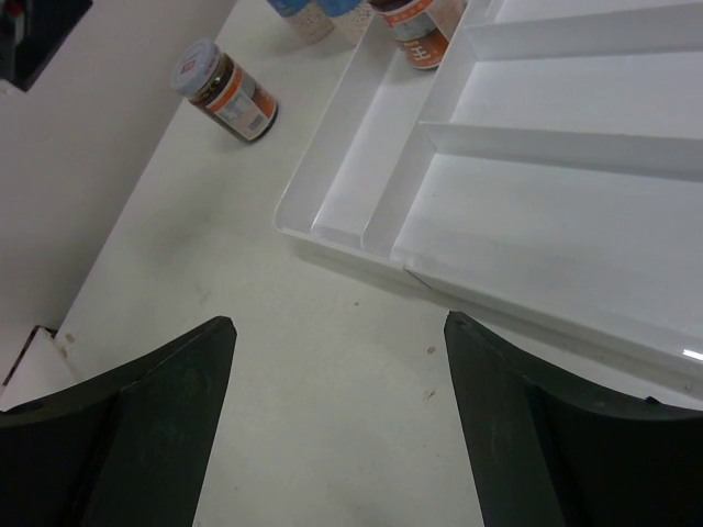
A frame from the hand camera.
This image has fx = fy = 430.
the white tiered plastic tray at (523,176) forward offset from the fingertips along the gripper's axis ... 0.140 m
sideways move to the white tiered plastic tray ... 0.115 m to the right
